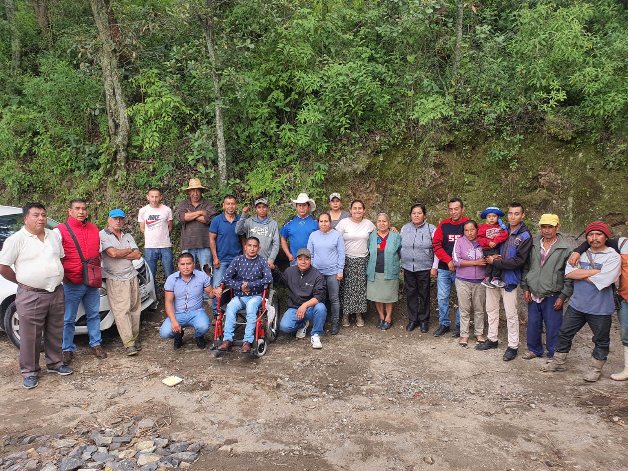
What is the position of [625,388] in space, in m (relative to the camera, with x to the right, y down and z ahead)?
(3.29, 1.62, 4.40)

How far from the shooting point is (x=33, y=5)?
1195cm

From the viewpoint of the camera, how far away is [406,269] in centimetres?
620

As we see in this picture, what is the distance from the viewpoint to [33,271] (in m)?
4.60

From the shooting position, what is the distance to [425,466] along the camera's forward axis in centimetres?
328

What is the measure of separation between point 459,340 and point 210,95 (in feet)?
20.0

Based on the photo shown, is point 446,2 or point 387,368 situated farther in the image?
point 446,2

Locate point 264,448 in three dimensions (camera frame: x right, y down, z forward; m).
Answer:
(-0.42, 1.80, 3.52)

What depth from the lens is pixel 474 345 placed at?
5664 mm

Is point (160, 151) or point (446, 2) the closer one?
point (446, 2)

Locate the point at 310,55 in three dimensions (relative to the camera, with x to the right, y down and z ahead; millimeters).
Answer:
(-70, -3384, 7812)

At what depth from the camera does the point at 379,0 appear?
326 inches

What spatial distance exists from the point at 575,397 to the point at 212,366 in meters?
4.01

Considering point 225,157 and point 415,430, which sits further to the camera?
point 225,157

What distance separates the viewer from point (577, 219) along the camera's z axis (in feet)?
22.1

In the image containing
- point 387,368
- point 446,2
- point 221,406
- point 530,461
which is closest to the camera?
point 530,461

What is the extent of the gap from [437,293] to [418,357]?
1.65 m

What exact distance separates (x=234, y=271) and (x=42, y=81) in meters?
8.06

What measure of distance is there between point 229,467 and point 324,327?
3.30m

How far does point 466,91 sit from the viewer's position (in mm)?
7418

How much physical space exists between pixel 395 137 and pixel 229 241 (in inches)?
145

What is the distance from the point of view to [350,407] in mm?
4180

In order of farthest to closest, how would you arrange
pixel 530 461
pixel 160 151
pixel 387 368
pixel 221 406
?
pixel 160 151 > pixel 387 368 > pixel 221 406 > pixel 530 461
